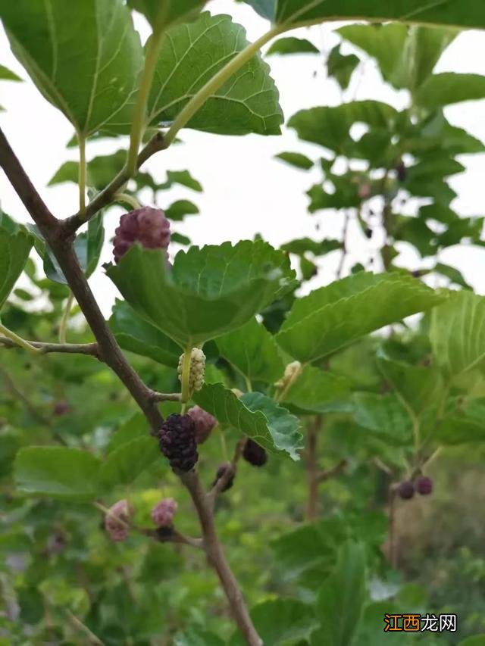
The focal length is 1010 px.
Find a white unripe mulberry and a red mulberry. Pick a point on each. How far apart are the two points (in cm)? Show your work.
White unripe mulberry: pixel (194, 369), depth ≈ 28.8 cm
Red mulberry: pixel (179, 441), depth ≈ 29.0 cm
Gap across the image ≈ 2.1 cm
Depth gap = 29.0 - 28.8 = 0.2 cm
Distance = √(gap across the image² + depth gap²) = √(2.1² + 0.2²) = 2.1 cm
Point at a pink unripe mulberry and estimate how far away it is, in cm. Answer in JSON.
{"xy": [141, 231], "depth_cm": 26.5}
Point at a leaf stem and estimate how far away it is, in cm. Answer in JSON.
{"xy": [145, 94], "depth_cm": 23.9}
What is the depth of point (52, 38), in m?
0.238
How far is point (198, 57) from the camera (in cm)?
28.2
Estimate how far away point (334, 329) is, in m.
0.328
